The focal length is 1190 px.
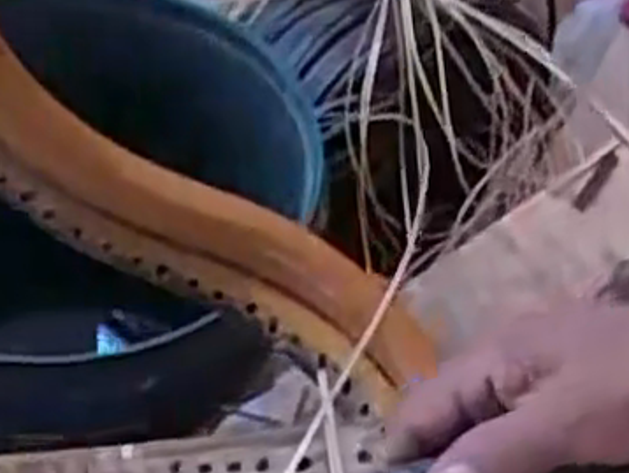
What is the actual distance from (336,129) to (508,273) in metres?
0.28

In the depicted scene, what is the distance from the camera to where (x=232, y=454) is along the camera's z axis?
1.628ft

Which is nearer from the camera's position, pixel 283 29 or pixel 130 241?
pixel 130 241

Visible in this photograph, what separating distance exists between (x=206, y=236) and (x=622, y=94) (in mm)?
511

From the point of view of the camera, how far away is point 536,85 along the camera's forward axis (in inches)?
36.60

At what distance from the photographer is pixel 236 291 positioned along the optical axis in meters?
0.52

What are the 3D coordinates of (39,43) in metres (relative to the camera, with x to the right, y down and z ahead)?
(-0.175, -0.123, 0.750)

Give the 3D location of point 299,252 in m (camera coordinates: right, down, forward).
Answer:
(-0.006, 0.007, 0.515)

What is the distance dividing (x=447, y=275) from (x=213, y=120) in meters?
0.23

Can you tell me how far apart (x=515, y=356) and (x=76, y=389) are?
28.2 cm

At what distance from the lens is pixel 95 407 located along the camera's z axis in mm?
625

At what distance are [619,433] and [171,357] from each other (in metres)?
0.29

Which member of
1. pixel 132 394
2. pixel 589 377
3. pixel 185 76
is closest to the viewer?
pixel 589 377

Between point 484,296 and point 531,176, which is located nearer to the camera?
point 484,296

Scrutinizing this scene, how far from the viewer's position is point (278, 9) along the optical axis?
96.4 cm

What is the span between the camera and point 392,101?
0.92 m

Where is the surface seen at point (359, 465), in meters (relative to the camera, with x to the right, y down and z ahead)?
(0.018, 0.092, 0.490)

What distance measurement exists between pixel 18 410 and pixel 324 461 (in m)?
0.20

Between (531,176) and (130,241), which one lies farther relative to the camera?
(531,176)

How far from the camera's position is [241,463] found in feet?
1.62

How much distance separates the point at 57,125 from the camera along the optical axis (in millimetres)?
473

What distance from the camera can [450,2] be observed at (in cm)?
88.5

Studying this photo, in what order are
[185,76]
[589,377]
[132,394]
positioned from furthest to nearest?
[185,76] > [132,394] > [589,377]
